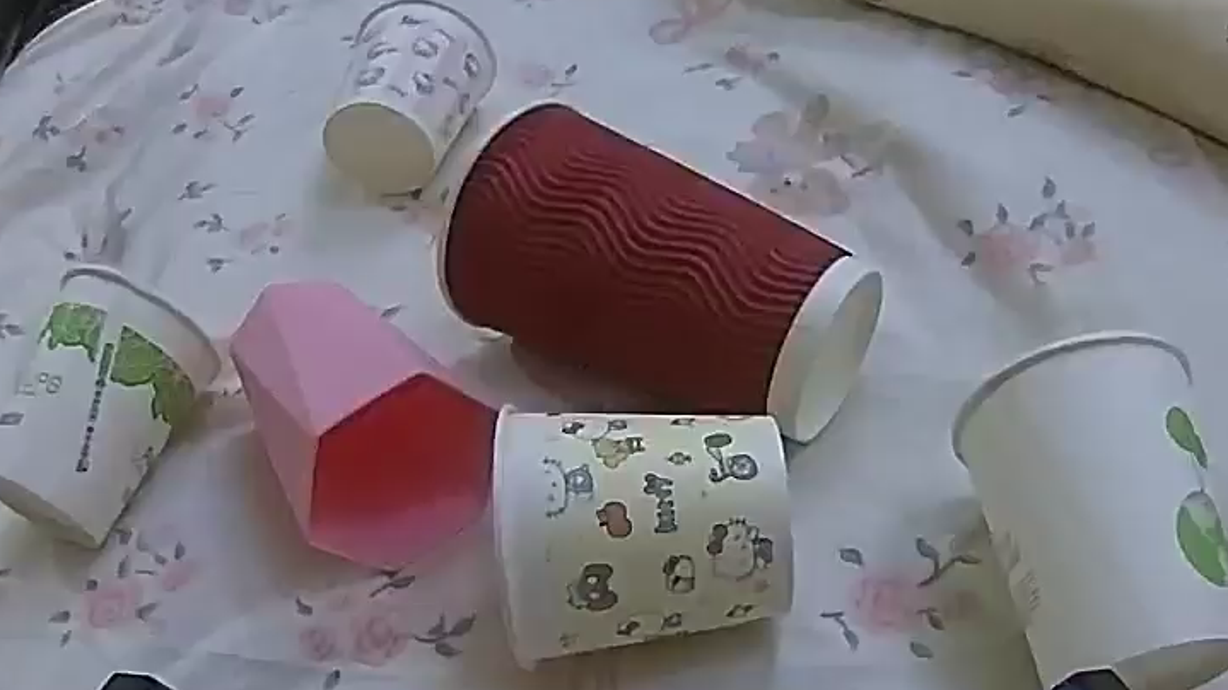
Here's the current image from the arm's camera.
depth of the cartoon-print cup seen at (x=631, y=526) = 25cm.
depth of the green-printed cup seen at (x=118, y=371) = 33cm.
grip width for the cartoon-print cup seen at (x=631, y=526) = 7cm.
